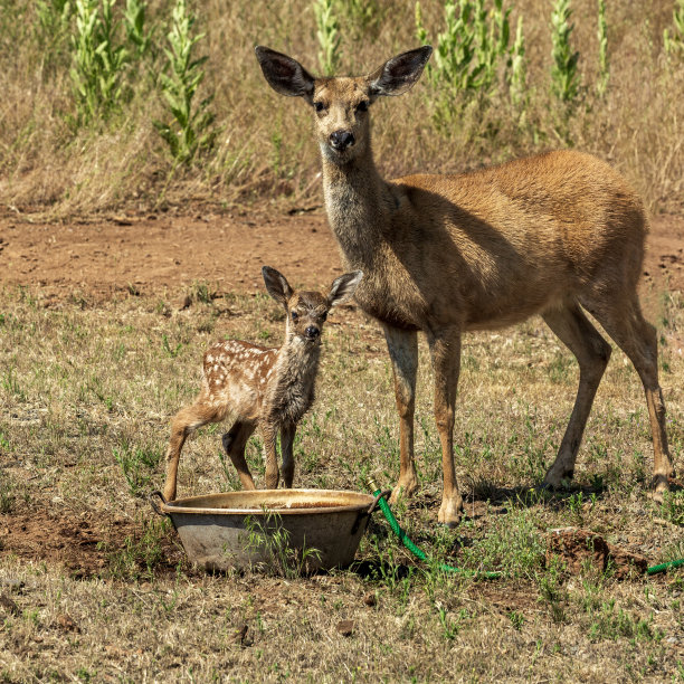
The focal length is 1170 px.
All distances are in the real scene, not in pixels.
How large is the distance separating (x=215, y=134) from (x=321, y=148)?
8.25 metres

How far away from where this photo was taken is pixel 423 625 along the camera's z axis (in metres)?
5.46

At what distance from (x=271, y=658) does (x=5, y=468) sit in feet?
10.3

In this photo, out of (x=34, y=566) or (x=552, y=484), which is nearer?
(x=34, y=566)

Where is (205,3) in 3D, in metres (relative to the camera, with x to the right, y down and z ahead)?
(-2.38, -5.87, 20.33)

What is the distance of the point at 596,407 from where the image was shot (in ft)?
30.9

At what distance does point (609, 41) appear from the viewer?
21531mm

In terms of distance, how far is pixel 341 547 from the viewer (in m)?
6.04

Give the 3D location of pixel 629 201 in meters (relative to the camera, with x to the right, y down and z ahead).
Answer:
(1.99, -0.97, 8.11)

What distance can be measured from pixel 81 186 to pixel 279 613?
9794 millimetres

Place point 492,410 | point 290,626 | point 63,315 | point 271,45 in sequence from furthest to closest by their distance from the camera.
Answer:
point 271,45
point 63,315
point 492,410
point 290,626

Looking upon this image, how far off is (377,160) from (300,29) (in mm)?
5427

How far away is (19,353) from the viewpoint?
33.6 feet

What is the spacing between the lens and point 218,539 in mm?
5914

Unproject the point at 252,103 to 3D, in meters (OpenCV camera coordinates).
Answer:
(-1.27, -3.36, 16.48)

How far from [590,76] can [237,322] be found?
10.4 meters

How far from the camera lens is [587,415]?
8.22m

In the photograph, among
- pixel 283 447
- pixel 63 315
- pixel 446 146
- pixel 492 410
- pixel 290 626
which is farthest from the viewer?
pixel 446 146

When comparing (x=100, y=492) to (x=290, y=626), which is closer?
(x=290, y=626)

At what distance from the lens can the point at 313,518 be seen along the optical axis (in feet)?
19.1

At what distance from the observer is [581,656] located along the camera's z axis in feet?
17.2

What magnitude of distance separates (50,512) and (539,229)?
3.61m

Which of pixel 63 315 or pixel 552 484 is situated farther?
pixel 63 315
